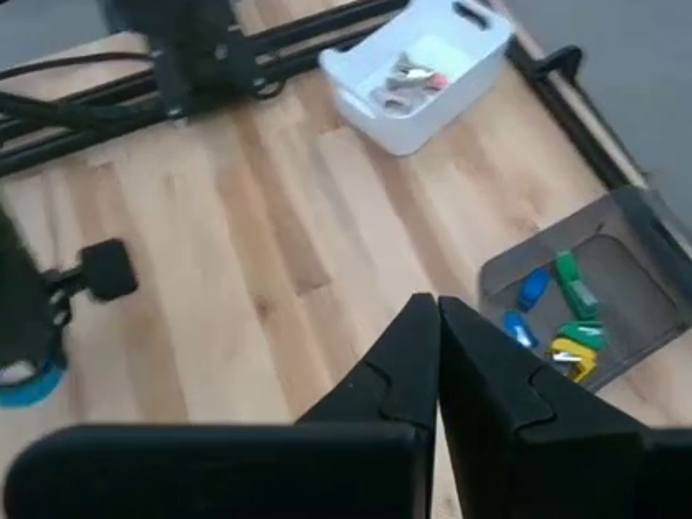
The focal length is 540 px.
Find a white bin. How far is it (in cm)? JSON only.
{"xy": [453, 35], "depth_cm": 68.4}
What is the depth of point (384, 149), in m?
0.634
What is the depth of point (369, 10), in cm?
72.9
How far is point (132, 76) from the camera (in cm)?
68.2
